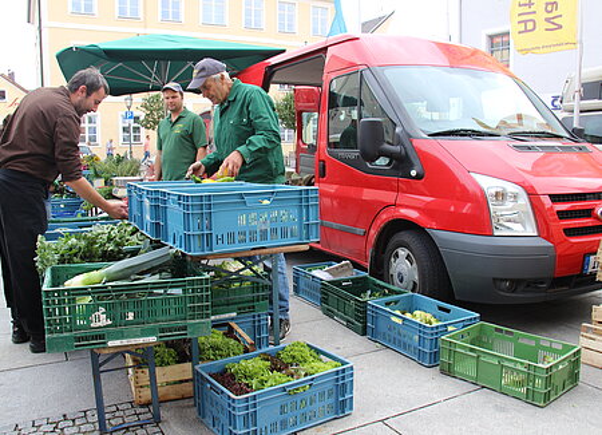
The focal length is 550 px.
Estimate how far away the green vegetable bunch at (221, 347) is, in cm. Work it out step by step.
Endpoints: (198, 347), (244, 347)
True size ~ 31.7 cm
Apparent size = 244 - 198 = 46 px
Depth = focal length * true size / apparent size = 550 * 31.7 / 46 = 379.0 cm
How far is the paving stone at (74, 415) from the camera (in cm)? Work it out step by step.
Endpoints: (62, 416), (86, 416)
True size ~ 15.2 cm
Apparent size = 86 - 62 = 24 px
Depth = focal length * true size / apparent size = 550 * 15.2 / 24 = 348.3 cm
